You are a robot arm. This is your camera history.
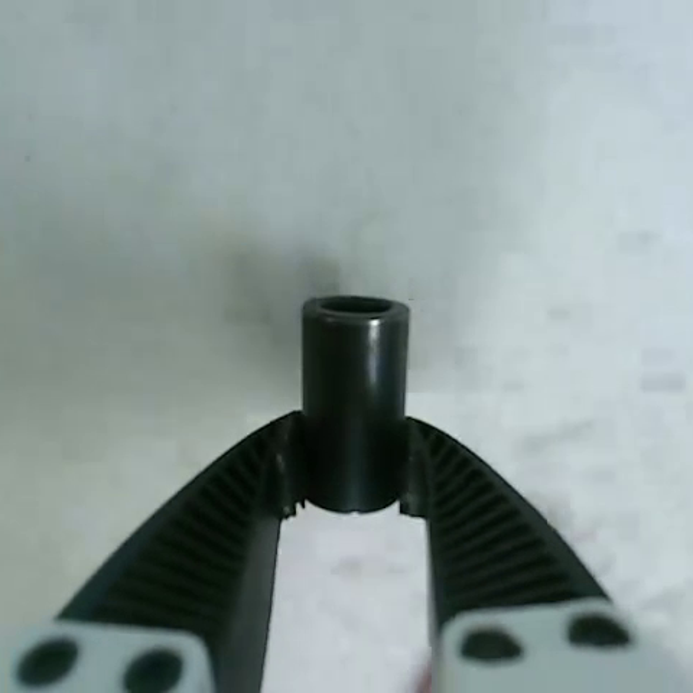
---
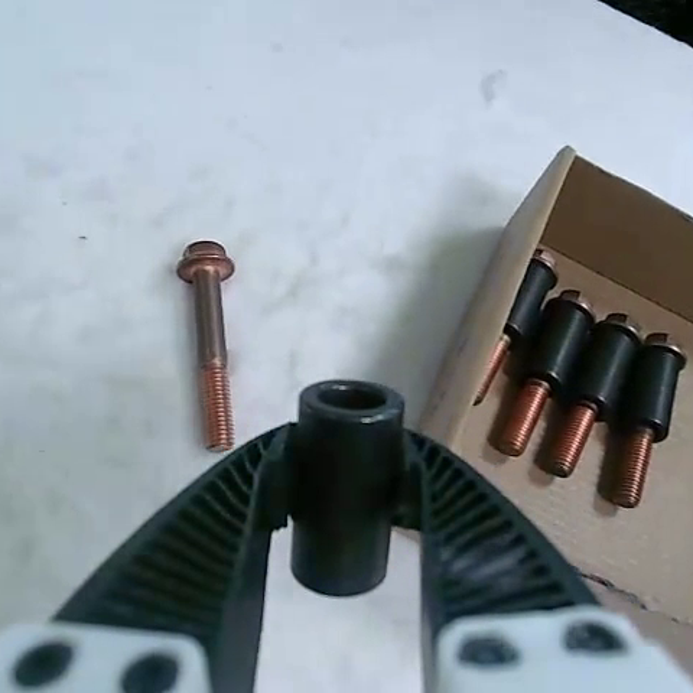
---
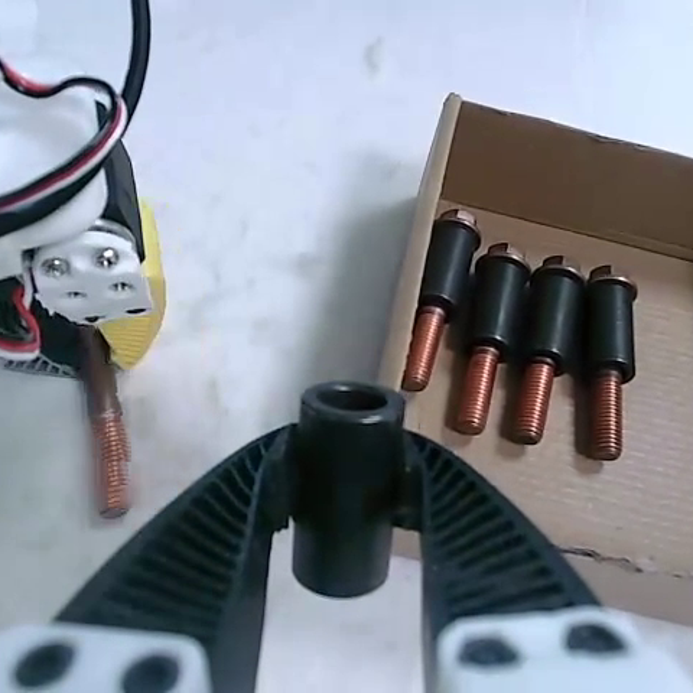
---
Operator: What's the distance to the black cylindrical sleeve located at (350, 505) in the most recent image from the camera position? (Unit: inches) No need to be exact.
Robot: 5
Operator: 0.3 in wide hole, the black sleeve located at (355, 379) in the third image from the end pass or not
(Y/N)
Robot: N
